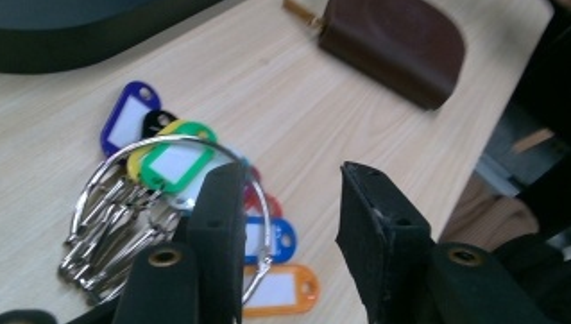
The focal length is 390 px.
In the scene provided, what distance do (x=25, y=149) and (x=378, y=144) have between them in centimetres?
19.6

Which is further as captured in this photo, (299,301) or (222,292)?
(299,301)

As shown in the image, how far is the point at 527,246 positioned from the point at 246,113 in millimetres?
274

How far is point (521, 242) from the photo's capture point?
345 millimetres

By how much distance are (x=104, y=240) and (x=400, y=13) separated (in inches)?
9.69

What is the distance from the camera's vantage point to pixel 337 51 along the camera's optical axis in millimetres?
269

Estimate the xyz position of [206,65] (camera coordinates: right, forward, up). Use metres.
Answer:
(-0.047, 0.227, 0.057)

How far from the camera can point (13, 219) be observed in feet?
0.487

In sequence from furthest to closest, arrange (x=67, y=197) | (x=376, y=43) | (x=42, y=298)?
(x=376, y=43)
(x=67, y=197)
(x=42, y=298)

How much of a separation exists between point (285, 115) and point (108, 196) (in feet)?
0.369

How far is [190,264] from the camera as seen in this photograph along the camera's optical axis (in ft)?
0.222

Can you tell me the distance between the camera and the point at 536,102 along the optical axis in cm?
139.1

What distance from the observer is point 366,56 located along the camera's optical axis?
26.6 cm

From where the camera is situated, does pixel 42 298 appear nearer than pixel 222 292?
No

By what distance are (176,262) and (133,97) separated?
14.1 centimetres

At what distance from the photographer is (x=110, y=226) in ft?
0.519

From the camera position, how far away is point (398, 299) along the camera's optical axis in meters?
0.079

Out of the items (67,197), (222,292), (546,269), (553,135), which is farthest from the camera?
(553,135)

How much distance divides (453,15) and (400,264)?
36.5cm

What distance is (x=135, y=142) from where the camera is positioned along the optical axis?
0.171m

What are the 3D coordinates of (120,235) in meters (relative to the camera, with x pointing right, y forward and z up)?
(-0.070, 0.160, -0.031)

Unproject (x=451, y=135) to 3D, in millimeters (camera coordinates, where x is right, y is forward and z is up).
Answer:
(119, 290, 19)

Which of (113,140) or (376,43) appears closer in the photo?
(113,140)
